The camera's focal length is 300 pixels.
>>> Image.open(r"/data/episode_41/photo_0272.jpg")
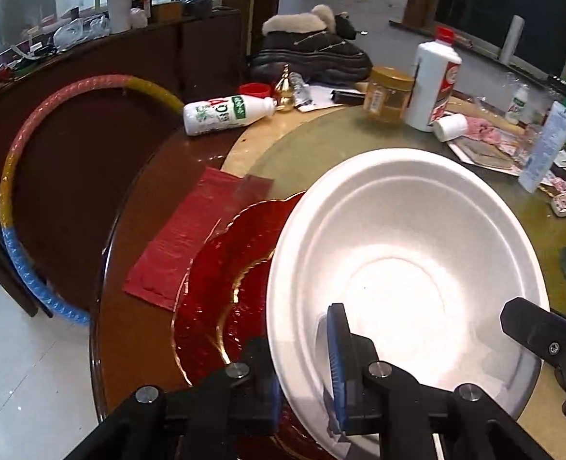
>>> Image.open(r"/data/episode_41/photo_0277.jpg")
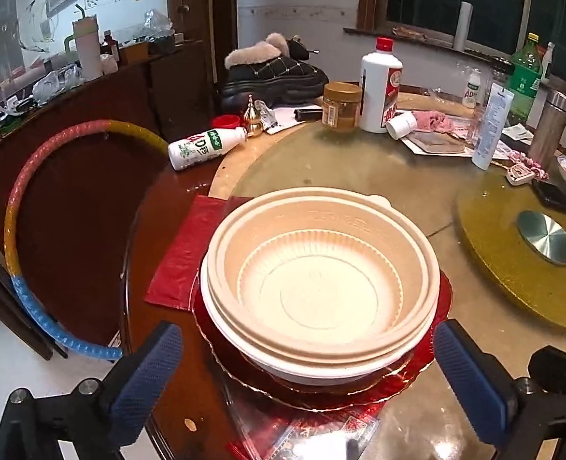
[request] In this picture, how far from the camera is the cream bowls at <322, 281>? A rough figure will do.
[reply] 22 cm.
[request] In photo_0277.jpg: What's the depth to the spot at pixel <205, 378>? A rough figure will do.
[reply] 24 cm.
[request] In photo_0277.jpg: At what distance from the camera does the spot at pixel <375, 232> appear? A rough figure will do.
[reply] 22 cm.
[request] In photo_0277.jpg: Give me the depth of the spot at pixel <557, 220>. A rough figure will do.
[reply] 36 cm.
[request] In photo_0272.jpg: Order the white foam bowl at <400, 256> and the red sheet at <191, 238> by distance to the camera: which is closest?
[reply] The white foam bowl.
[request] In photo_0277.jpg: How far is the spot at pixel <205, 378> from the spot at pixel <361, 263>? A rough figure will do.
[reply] 17 cm.
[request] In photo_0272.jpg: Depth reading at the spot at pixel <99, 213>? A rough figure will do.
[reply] 96 cm.
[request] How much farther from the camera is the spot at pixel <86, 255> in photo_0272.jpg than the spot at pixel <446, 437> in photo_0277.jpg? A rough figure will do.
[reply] 76 cm.
